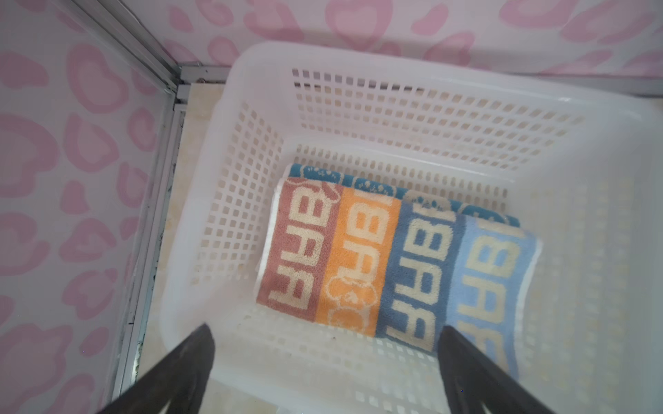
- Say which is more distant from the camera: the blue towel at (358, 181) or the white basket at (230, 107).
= blue towel
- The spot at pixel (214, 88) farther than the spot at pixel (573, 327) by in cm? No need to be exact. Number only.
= 14
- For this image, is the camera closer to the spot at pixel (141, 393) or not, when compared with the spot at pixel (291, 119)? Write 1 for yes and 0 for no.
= 1
